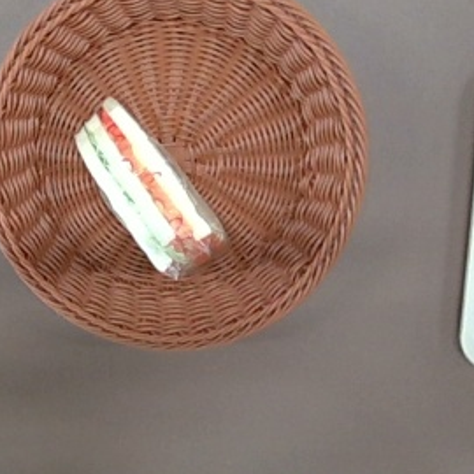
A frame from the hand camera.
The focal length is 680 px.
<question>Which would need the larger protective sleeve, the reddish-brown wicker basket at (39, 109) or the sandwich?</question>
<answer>The reddish-brown wicker basket</answer>
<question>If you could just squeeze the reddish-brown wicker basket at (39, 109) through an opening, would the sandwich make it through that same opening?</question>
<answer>Yes</answer>
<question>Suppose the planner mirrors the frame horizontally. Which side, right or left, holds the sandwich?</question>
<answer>Right</answer>
